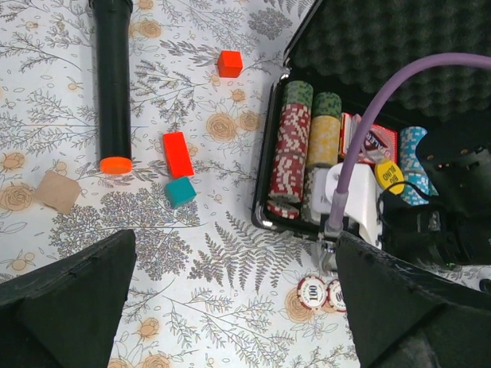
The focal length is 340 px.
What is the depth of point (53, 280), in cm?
8.8
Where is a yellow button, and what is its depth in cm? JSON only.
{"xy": [387, 171], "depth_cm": 45.5}
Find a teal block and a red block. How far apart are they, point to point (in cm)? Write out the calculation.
Teal block: at (178, 191), depth ≈ 37.2 cm
Red block: at (176, 151), depth ≈ 39.1 cm
Offset across the image ≈ 4.6 cm
Depth offset = 39.1 - 37.2 = 1.9 cm
Distance = √(offset across the image² + depth offset²) = √(4.6² + 1.9²) = 5.0 cm
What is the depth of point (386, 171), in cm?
45.5
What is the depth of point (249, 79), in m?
0.471
